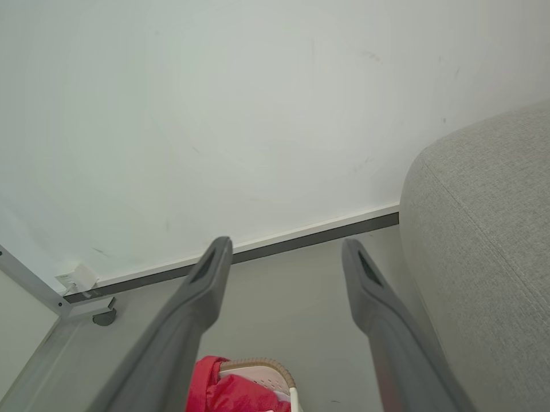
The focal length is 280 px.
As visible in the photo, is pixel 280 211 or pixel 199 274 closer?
pixel 199 274

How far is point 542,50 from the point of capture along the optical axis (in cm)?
50.5

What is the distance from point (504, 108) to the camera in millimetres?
568

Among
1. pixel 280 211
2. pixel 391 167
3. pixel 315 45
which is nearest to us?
pixel 315 45

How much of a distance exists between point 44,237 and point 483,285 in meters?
1.11

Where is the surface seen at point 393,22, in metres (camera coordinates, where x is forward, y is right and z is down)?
(0.514, 0.216, -0.337)

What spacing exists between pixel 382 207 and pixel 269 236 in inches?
12.81

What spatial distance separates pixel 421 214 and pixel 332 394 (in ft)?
1.18

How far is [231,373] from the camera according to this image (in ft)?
1.41

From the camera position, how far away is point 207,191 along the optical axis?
74.4 centimetres

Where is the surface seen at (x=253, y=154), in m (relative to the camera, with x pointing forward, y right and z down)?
(0.677, -0.052, -0.123)

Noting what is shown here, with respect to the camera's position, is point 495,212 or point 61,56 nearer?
point 495,212

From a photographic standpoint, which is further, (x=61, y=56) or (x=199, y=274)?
(x=61, y=56)

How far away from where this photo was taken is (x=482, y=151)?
1.029ft

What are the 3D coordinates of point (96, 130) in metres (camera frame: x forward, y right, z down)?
(0.675, -0.417, -0.177)

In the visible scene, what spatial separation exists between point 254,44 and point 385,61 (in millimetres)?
255

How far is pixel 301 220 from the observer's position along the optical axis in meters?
0.77

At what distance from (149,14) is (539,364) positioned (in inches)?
28.76

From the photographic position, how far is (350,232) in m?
0.77

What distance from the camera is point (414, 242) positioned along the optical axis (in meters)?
0.39

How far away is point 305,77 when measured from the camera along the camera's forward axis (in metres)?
0.58

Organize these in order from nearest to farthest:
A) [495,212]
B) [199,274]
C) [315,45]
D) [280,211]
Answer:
[199,274]
[495,212]
[315,45]
[280,211]

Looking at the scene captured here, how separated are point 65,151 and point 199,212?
1.156ft
